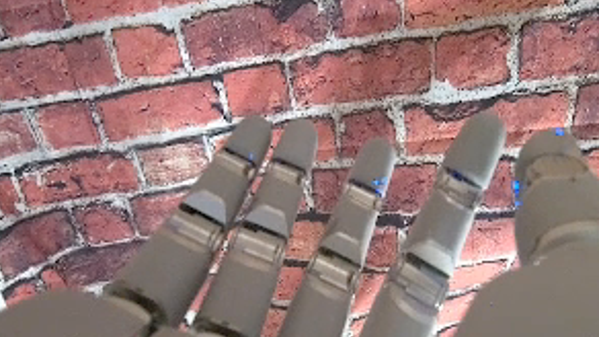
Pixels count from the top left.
> Estimate the extra distance from the camera to the spot at (54, 264) compared with the spot at (575, 27). Measure in centimetres.
About 19.1 cm.
> Depth reading at the spot at (433, 54) (centimetres)?
About 58.0 cm.
> Which is farther out, the spot at (95, 179) or the spot at (567, 52)?
The spot at (95, 179).
